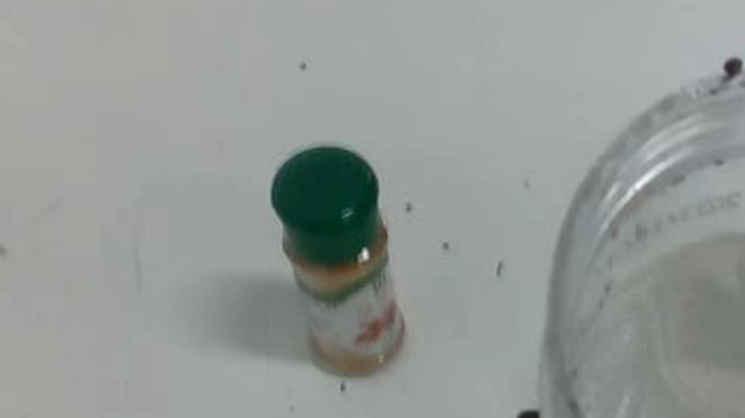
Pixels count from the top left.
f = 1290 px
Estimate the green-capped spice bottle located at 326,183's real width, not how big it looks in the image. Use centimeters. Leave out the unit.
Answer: 3.3
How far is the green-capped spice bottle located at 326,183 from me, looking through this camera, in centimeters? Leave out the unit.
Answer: 43.6
